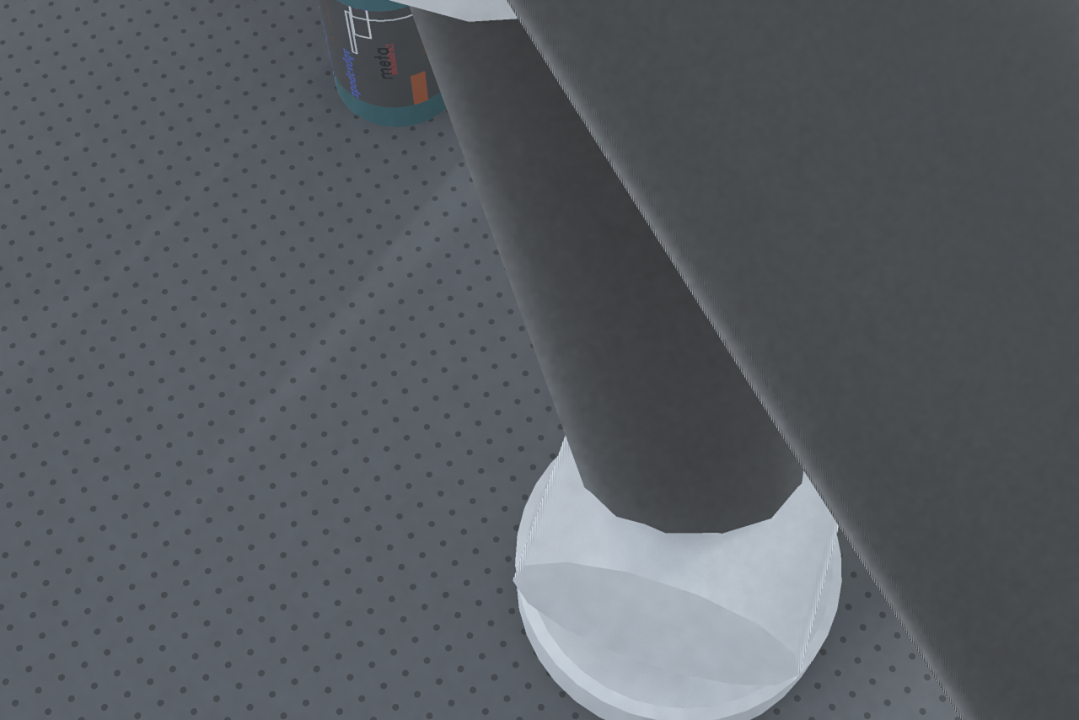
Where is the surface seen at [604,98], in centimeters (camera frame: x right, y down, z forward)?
(0.8, -3.0, 16.9)

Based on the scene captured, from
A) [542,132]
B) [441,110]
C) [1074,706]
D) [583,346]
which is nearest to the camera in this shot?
[1074,706]

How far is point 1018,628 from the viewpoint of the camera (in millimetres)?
147

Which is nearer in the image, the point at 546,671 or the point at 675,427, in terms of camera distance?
the point at 675,427

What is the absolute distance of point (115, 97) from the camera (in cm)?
66.6

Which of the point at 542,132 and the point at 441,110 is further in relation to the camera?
the point at 441,110

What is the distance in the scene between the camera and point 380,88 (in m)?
0.634

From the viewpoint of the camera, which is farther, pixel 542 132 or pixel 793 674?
pixel 793 674

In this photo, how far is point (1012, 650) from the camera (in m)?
0.149

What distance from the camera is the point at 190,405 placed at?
0.600 meters

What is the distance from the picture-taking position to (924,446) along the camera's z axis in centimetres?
14.8

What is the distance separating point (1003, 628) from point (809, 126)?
0.055 m

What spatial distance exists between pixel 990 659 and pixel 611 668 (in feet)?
1.229

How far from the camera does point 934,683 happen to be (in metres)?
0.551

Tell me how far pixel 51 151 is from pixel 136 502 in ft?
0.577

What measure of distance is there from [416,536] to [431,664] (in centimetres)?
5.1

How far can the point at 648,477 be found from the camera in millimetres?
383

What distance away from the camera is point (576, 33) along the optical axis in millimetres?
168

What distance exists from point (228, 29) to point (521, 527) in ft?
0.956

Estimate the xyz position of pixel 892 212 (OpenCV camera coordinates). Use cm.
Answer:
(3.5, -1.5, 14.5)

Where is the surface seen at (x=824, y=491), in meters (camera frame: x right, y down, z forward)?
(0.034, 0.015, 0.172)

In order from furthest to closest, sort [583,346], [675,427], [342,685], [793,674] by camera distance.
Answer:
[342,685]
[793,674]
[675,427]
[583,346]
